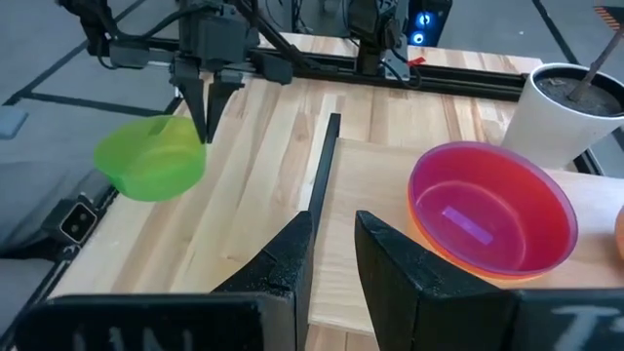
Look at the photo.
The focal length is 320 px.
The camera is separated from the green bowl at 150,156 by 353 mm.
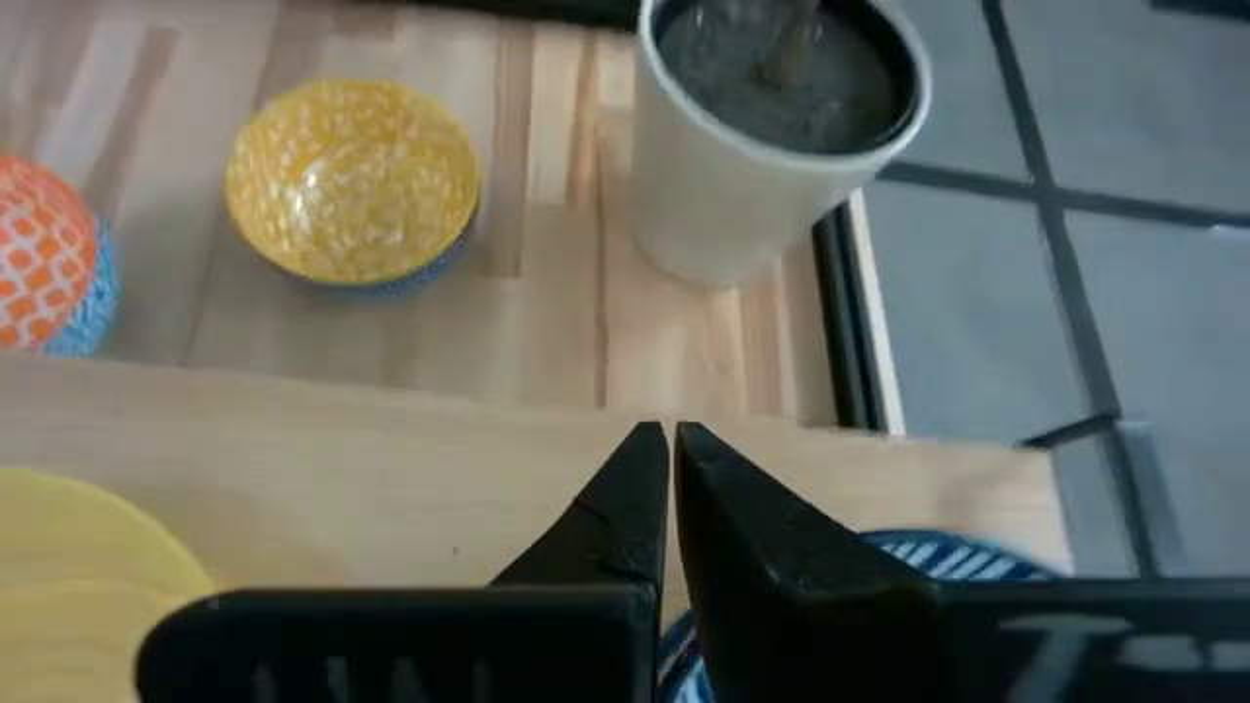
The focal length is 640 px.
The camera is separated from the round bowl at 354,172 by 357 mm.
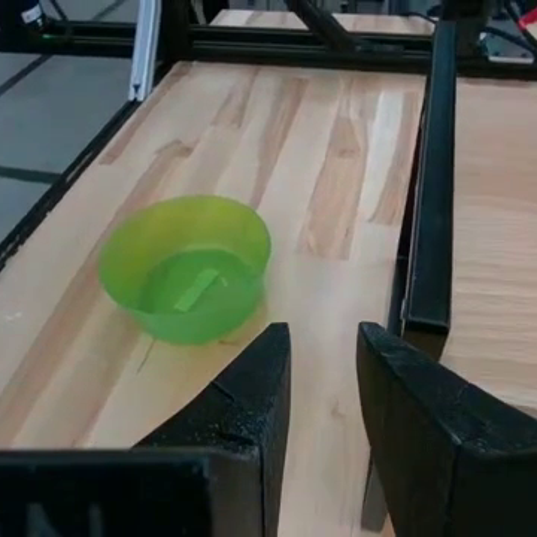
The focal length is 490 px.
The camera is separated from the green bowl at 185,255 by 395 mm.
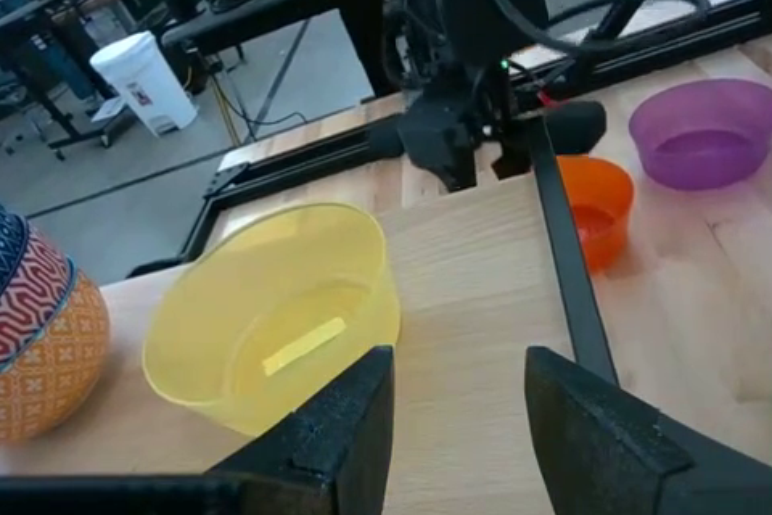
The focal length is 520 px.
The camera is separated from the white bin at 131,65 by 3522 mm.
